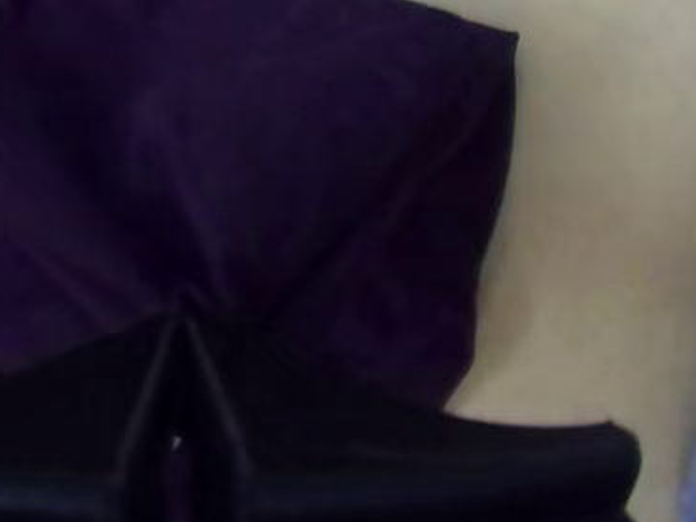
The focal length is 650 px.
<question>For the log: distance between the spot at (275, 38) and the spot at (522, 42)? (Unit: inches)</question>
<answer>3</answer>
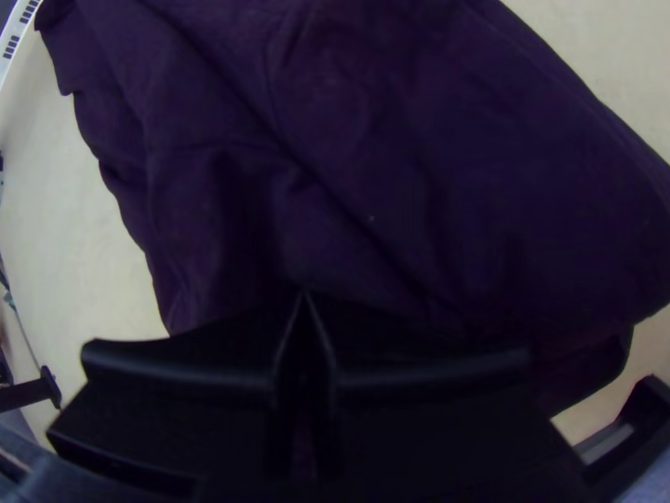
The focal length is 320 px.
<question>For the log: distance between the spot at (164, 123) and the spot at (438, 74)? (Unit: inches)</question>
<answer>5</answer>
